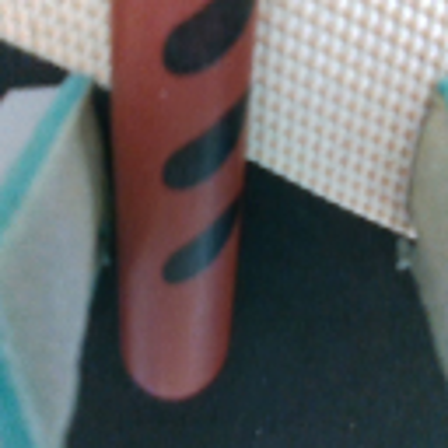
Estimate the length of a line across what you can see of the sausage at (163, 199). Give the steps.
Real size ≈ 1.6 cm
Endpoints: (117, 199), (239, 199)
Size in the image = 239 - 117 = 122 px
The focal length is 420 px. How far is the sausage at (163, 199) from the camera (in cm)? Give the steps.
Distance = focal length × real size / size in the image = 420 × 1.6 / 122 = 5.5 cm
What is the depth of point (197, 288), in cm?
5.4
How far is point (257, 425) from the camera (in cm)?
8.0
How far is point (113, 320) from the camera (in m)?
0.07
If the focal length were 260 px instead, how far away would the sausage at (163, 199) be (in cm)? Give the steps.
Distance = focal length × real size / size in the image = 260 × 1.6 / 122 = 3.4 cm
